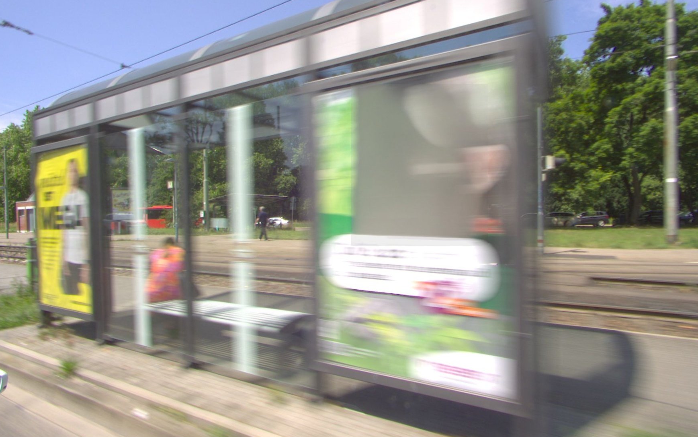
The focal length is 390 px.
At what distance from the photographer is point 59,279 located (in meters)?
4.56

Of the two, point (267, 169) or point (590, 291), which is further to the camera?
point (267, 169)

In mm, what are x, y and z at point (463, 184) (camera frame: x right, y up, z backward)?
(632, 182, -2166)

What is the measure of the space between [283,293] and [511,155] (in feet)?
22.9

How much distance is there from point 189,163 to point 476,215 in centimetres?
249

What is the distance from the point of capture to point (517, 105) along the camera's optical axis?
1976 millimetres

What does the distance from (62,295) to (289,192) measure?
58.4m

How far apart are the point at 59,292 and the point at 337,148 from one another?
3993mm

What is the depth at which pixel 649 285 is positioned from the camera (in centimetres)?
797

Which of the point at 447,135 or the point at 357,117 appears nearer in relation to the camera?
the point at 447,135

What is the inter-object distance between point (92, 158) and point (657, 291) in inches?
382

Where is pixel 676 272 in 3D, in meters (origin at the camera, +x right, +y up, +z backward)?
(7.56, -1.20, -8.93)

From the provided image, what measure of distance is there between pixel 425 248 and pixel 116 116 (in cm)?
337

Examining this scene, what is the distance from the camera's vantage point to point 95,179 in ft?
13.6

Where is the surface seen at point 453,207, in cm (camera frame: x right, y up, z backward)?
(58, 6, -220)

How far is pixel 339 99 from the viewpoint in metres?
2.54

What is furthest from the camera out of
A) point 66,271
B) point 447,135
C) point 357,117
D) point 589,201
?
point 589,201

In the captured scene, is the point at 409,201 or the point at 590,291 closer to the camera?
the point at 409,201

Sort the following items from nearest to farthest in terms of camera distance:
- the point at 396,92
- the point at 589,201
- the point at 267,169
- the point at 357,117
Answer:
the point at 396,92 < the point at 357,117 < the point at 589,201 < the point at 267,169

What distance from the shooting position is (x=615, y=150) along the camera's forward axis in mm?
30236

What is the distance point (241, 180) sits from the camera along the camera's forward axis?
307 centimetres

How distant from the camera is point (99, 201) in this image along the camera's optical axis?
4.14 m

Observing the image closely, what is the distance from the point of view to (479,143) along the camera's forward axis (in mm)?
2073
